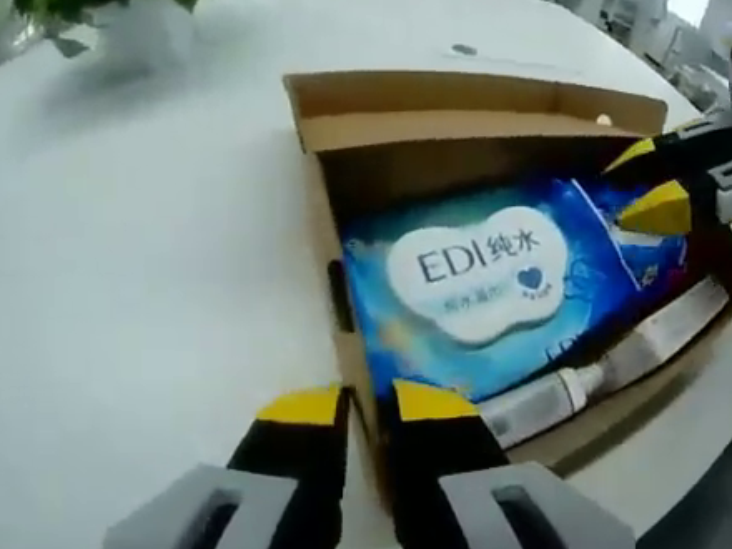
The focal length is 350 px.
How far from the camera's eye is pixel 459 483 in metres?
0.059

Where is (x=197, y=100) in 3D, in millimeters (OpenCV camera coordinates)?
(-193, -190, 329)

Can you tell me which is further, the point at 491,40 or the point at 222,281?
the point at 491,40

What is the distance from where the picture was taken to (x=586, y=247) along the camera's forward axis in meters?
0.192

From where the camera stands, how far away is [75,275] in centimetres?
20.8

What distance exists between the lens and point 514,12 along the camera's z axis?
0.629 meters

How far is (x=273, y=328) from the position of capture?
0.206m

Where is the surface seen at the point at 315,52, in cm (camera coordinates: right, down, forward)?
(-6.9, -29.3, 39.9)

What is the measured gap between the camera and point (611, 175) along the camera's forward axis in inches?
7.89

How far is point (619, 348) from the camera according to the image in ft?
0.529

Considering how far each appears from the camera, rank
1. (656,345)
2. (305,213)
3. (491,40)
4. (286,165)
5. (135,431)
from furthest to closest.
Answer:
1. (491,40)
2. (286,165)
3. (305,213)
4. (135,431)
5. (656,345)

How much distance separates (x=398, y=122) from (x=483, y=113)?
0.097 meters

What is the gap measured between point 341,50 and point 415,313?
39.8cm

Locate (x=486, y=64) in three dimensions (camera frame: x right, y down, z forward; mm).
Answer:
(177, -299, 421)

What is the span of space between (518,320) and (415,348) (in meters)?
0.056

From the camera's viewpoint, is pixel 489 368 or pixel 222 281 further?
pixel 222 281

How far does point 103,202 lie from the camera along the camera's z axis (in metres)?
0.246

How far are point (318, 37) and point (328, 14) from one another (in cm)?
12.5

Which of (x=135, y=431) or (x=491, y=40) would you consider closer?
(x=135, y=431)

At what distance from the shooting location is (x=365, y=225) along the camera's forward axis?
0.664ft

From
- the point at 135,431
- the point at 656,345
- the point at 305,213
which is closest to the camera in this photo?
the point at 656,345

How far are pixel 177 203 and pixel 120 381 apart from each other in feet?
0.481

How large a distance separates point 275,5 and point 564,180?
63.5cm
